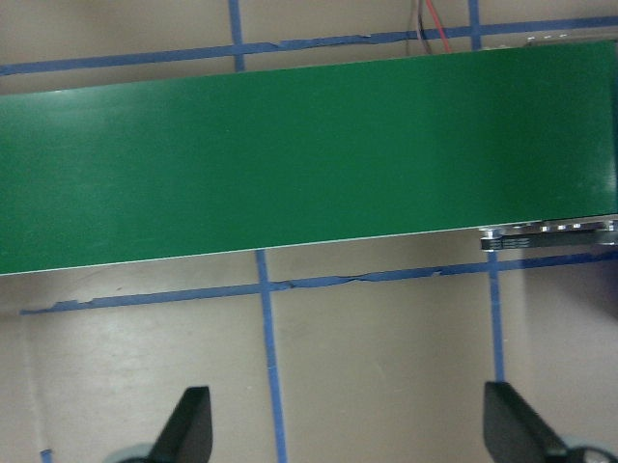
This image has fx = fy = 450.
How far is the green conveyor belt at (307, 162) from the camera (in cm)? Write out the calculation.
True size ≈ 14.3 cm
Edges: (298, 68), (315, 241)
Apparent size = sqrt((315 - 298)^2 + (241 - 68)^2) = 174 px
Distance from the camera = focal length * true size / apparent size = 450 * 14.3 / 174 = 37.0 cm
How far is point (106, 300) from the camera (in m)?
0.449
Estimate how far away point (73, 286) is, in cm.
44.7
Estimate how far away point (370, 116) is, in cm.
36.9
